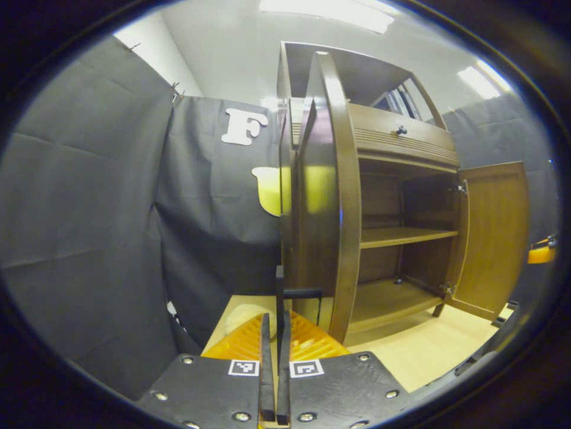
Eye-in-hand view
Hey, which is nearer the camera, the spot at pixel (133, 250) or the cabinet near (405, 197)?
The spot at pixel (133, 250).
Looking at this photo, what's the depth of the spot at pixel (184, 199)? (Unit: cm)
~77.2 centimeters.
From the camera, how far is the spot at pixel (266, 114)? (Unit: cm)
~113.5 centimeters.
